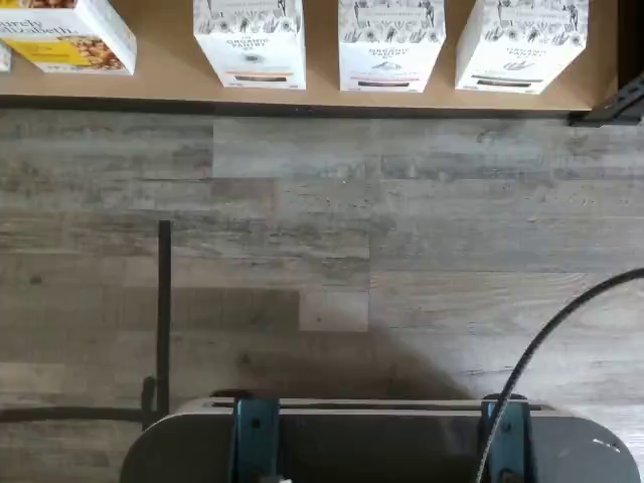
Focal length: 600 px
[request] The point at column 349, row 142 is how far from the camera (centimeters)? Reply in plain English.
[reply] The distance from the camera to the point at column 349, row 142 is 94.3 cm.
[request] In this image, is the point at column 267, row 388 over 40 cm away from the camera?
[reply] yep
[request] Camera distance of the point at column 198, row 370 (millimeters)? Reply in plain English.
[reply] Relative to the camera, the point at column 198, row 370 sits at a depth of 922 mm.
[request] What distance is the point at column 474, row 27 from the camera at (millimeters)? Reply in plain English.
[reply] The point at column 474, row 27 is at a depth of 736 mm.
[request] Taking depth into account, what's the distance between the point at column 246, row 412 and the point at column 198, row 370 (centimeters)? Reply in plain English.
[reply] The actual distance between the point at column 246, row 412 and the point at column 198, row 370 is close to 42.0 cm.
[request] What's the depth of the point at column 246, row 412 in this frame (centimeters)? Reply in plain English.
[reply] The camera sees the point at column 246, row 412 at a depth of 52.4 cm.
